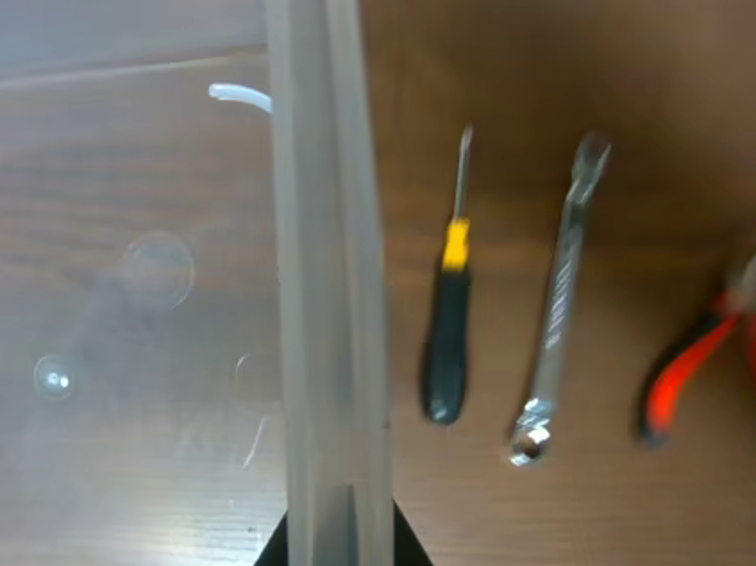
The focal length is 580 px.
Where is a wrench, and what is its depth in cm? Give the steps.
Pixel: (529, 436)
Endpoints: (524, 465), (598, 134)
Size in pixels = sqrt((598 - 524)**2 + (465 - 134)**2) = 339 px
Physical size ~ 17.5 cm
Depth = focal length * physical size / size in pixels = 580 * 17.5 / 339 = 29.9 cm
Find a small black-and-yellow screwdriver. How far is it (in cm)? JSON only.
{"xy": [445, 350], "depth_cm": 27.7}
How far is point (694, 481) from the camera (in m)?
0.28
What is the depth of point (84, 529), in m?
0.29
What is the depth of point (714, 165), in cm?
29.6
